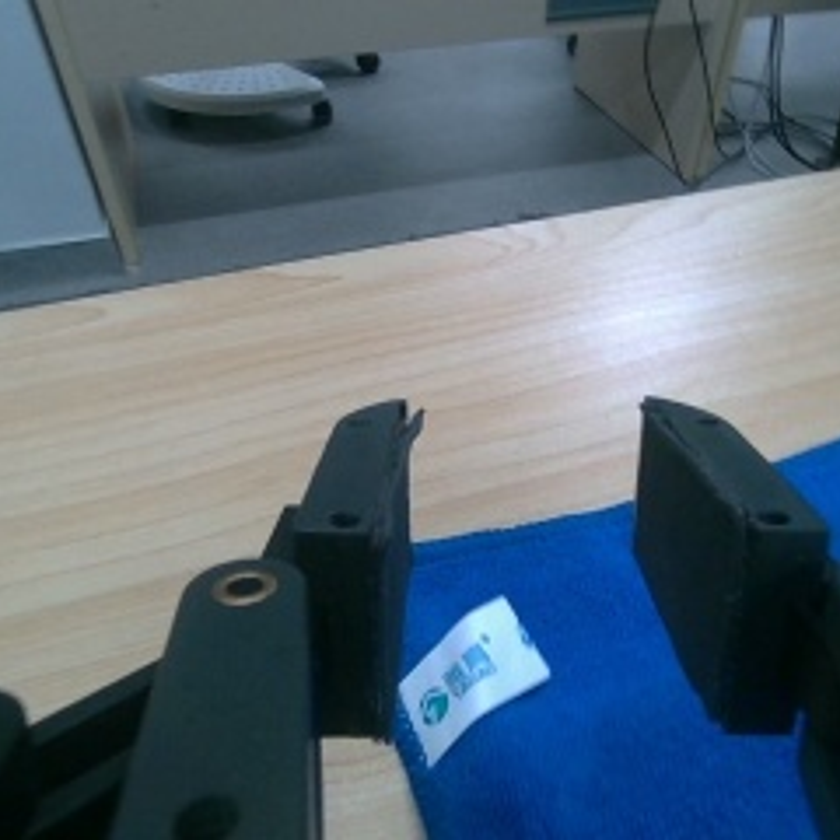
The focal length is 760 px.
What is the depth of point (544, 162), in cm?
164.8
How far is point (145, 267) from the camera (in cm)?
133.8
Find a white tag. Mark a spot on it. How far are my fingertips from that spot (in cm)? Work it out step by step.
Where the fingertips would meet: at (514, 470), depth ≈ 11.4 cm
White tag: at (481, 670), depth ≈ 17.0 cm
Ahead = object depth - fingertip depth = 17.0 - 11.4 = 5.6 cm
Right of the fingertips ≈ -0.3 cm
Down from the fingertips ≈ 4.9 cm
Total distance = √(ahead² + right² + down²) = √(5.6² + (-0.3)² + 4.9²) = 7.4 cm
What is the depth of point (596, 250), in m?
0.309
